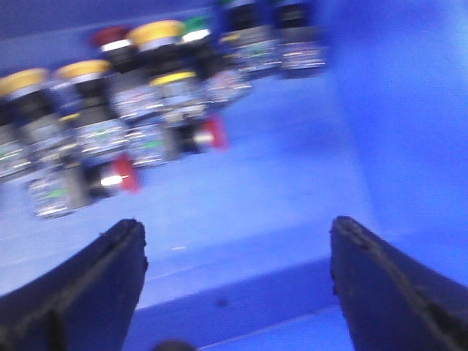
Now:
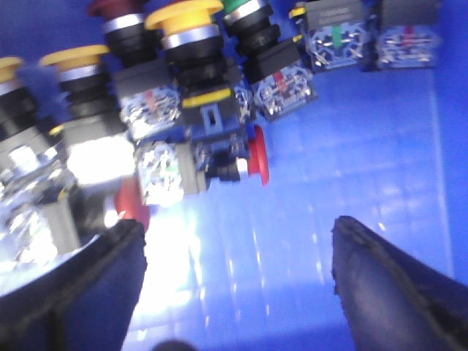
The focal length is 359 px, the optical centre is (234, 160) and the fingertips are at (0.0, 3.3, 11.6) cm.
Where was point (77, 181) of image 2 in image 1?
[84, 155]
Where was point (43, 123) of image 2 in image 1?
[60, 112]
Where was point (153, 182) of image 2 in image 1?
[141, 152]
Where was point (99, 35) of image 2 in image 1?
[99, 54]
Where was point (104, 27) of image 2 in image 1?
[101, 48]
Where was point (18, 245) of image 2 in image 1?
[38, 200]
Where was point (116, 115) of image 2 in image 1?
[113, 105]
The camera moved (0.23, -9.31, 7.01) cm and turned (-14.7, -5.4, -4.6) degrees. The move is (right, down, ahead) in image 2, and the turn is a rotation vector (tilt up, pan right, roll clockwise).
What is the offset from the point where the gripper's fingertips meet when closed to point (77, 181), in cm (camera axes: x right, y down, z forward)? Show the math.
In image 1: (84, 155)
Lens distortion: small
Corrected for the turn = (84, 155) rotated by (14.7, 5.4, 4.6) degrees = (122, 51)
Parallax in y = 51 − 181 = -130 px
Pixels from centre = 51 − 160 = -109 px
Depth = (focal length × move down − pixels from centre × move ahead) ÷ parallax = (359 × (-9.31) − (-109) × 7.01) ÷ (-130) = (-3342.29 − (-764.09)) ÷ (-130) = -2578.2 ÷ (-130) = 19.8 cm
Right of the camera = (x − centre x) × depth ÷ focal length = (77 − 234) × 19.8 ÷ 359 = -8.7 cm
Down from the camera = (y − centre y) × depth ÷ focal length = (181 − 160) × 19.8 ÷ 359 = 1.2 cm
From the fingertips = (right, down, depth) − fingertips = (-8.7, 1.2, 19.8) − (0.0, 3.3, 11.6) = (-8.7, -2.1, 8.2) cm
Between the fingers? no
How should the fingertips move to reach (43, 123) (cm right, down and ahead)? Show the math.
In image 1: (60, 112)
Lens distortion: small
Corrected for the turn = (60, 112) rotated by (14.7, 5.4, 4.6) degrees = (97, 3)
Parallax in y = 3 − 123 = -120 px
Pixels from centre = 3 − 160 = -157 px
Depth = (focal length × move down − pixels from centre × move ahead) ÷ parallax = (359 × (-9.31) − (-157) × 7.01) ÷ (-120) = (-3342.29 − (-1100.57)) ÷ (-120) = -2241.72 ÷ (-120) = 18.7 cm
Right of the camera ≈ -9.8 cm
Down from the camera ≈ -1.9 cm
From the fingertips = (right, down, depth) − fingertips = (-9.8, -1.9, 18.7) − (0.0, 3.3, 11.6) = (-9.8, -5.2, 7.1) cm
Between the fingers? no
